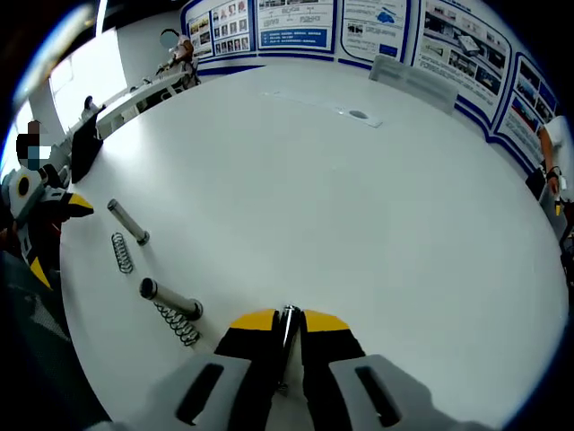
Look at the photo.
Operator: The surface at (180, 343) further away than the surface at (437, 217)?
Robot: No
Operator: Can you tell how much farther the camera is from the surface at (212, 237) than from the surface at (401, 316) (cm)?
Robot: 4.1 cm
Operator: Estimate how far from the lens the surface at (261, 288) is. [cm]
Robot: 13.2 cm
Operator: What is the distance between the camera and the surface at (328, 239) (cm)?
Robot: 15.6 cm
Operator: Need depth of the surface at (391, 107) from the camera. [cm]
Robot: 38.8 cm
